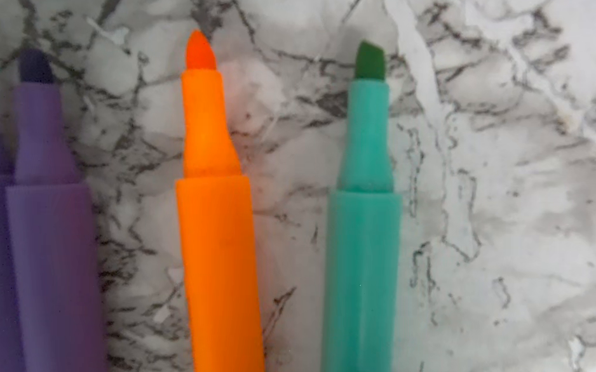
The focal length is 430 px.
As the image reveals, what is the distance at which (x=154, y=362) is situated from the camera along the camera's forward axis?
0.350 feet

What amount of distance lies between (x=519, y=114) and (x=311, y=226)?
0.160ft

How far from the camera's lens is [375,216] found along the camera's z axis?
7.9cm

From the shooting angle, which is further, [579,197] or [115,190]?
[115,190]

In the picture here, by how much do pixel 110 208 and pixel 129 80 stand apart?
2.8 centimetres

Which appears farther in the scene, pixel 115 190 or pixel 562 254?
pixel 115 190

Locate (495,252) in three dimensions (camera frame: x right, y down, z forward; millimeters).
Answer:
(42, 13, 86)

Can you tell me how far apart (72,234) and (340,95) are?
6.4 cm

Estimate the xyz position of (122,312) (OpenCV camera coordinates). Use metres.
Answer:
(-0.042, 0.029, 0.108)

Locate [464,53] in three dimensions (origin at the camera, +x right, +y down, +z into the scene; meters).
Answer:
(0.034, -0.025, 0.085)

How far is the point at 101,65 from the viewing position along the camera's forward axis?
0.339 feet

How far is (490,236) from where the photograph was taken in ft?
0.28

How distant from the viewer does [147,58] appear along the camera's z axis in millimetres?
100

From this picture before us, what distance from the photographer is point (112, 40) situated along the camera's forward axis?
10.2cm

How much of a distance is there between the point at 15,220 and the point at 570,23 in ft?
0.39

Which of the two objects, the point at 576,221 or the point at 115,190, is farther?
the point at 115,190

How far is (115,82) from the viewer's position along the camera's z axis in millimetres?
103

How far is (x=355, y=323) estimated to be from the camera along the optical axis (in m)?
0.08

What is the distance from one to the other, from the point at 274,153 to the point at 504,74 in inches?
1.97

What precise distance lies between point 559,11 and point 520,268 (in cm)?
4.9

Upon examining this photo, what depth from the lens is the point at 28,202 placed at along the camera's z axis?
0.315 ft
